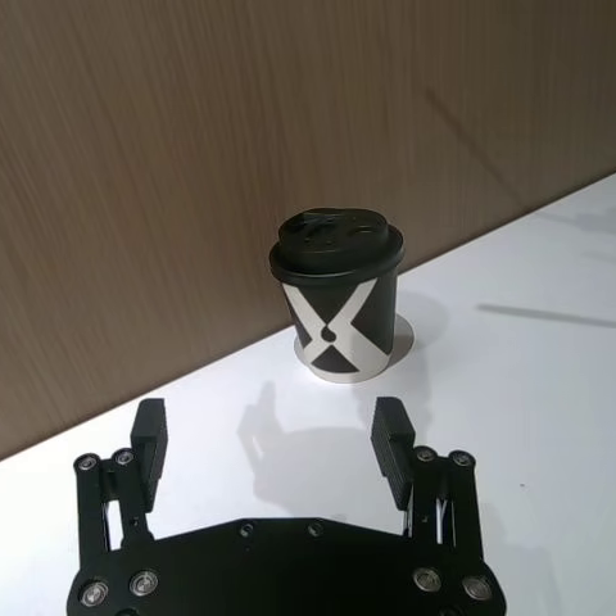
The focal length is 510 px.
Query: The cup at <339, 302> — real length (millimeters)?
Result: 122 mm.
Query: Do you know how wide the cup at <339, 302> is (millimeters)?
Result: 73 mm.
